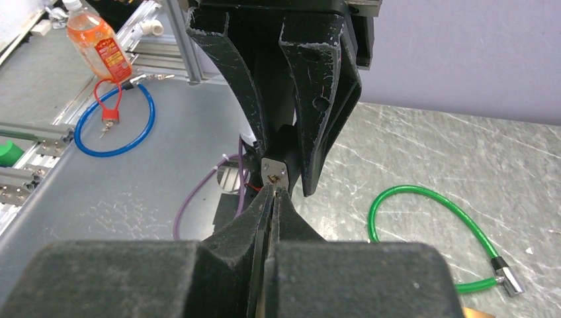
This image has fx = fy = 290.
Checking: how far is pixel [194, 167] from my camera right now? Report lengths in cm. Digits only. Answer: 60.1
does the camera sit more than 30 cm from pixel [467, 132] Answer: Yes.
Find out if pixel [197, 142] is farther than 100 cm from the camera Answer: No.
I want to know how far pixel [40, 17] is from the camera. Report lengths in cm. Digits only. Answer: 238.5
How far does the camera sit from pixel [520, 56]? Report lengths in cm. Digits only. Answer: 59.1
